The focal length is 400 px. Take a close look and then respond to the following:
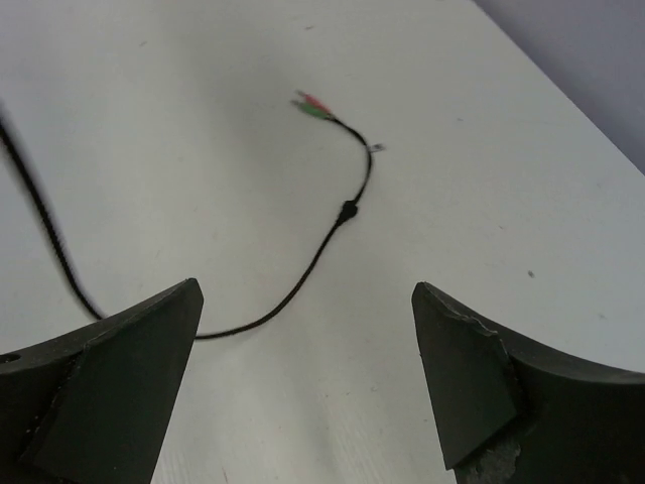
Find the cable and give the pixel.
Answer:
(343,217)

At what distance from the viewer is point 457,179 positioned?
43.7cm

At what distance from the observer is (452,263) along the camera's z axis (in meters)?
0.386

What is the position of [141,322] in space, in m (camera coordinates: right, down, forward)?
(-0.047, 0.019, 0.102)

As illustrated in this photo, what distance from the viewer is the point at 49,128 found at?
1.374 feet

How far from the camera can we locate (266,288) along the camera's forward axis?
0.356 metres

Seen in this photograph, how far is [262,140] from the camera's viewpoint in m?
0.439

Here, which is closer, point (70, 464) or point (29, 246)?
point (70, 464)

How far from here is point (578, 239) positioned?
1.360 ft

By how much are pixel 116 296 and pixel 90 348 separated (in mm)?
289

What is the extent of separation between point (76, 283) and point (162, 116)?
0.684 ft

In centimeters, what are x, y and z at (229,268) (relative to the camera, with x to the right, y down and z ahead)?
(-8.6, 1.9, 36.2)

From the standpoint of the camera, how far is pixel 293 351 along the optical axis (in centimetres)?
33.2

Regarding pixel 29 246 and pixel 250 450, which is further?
pixel 29 246

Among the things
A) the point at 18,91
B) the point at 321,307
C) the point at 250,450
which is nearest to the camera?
the point at 250,450

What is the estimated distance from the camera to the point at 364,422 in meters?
0.311

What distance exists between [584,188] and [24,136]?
61.7cm

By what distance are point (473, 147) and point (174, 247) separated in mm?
350
